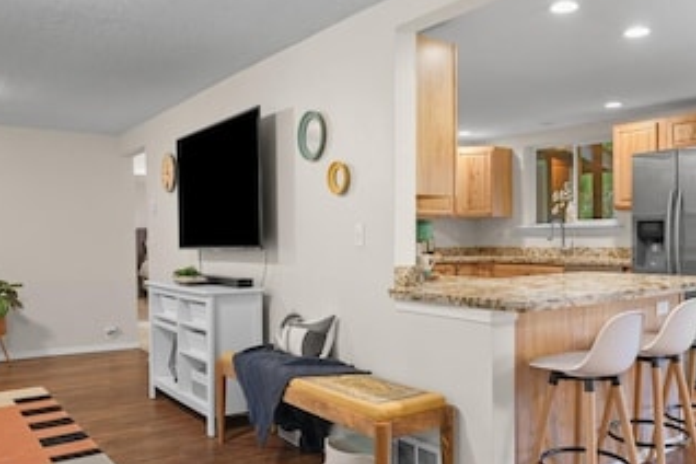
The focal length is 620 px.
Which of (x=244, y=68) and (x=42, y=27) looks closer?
(x=42, y=27)

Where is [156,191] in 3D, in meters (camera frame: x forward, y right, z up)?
(6.52, -1.87, 0.41)

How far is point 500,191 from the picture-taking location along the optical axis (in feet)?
23.5

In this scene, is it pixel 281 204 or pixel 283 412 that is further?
pixel 281 204

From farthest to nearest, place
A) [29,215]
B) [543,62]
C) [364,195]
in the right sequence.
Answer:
[29,215], [543,62], [364,195]

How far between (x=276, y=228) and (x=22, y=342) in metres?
4.28

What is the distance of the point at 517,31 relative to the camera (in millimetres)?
3594

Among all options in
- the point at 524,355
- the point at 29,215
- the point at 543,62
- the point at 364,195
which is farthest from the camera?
the point at 29,215

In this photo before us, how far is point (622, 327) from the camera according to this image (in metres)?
2.35

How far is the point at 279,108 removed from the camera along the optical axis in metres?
4.21

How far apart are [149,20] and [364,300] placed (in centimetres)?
197

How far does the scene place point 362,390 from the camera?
2897 mm

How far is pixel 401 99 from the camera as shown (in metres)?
3.13

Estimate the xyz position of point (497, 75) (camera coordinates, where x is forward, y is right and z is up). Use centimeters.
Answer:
(458, 114, 118)

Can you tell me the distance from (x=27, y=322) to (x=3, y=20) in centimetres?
438

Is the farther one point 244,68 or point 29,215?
point 29,215

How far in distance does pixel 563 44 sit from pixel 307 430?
2796mm

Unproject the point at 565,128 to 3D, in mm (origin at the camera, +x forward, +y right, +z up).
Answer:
(6694, 2446, 1163)

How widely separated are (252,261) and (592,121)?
12.9ft

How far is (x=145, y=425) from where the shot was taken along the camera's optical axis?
172 inches

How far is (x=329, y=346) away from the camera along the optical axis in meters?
3.66

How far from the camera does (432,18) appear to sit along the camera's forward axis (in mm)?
2937

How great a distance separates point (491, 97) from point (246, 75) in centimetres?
208
